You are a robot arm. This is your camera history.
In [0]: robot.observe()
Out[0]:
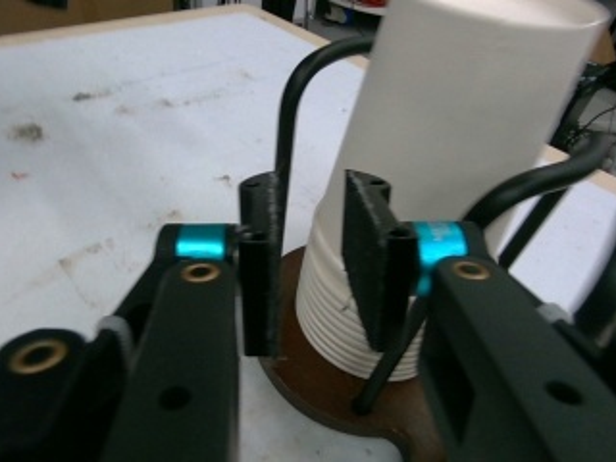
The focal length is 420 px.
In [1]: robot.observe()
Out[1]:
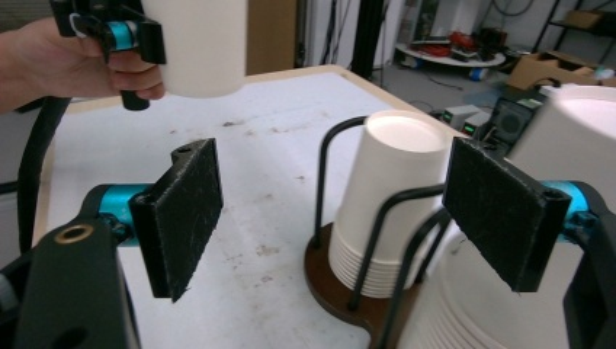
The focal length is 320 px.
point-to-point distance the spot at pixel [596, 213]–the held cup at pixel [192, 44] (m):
0.19
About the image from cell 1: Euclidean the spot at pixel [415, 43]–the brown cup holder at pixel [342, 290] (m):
3.24
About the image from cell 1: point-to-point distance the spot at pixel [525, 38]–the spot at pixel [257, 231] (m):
3.58
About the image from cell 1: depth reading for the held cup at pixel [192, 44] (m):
0.18
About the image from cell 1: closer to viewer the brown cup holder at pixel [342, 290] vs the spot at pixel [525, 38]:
brown cup holder at pixel [342, 290]
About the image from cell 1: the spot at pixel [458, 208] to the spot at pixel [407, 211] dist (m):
0.10
